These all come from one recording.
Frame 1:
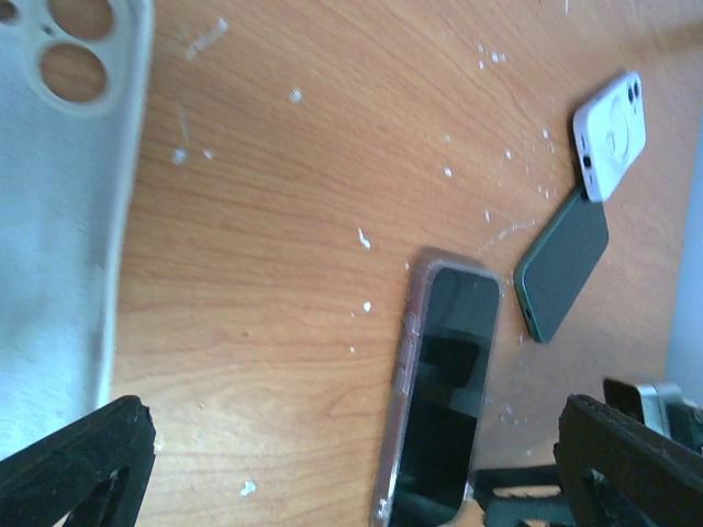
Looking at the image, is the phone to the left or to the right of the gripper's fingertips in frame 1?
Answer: Right
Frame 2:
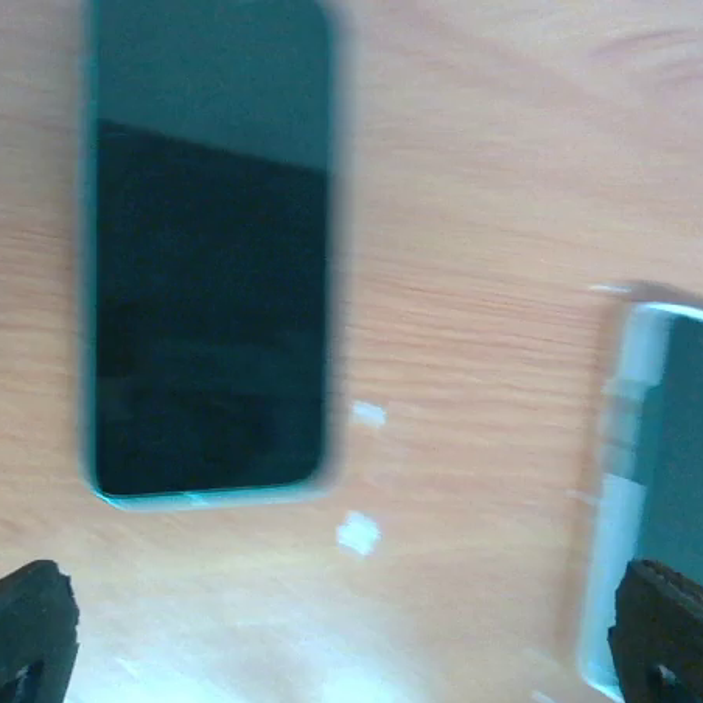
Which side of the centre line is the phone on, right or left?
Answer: Left
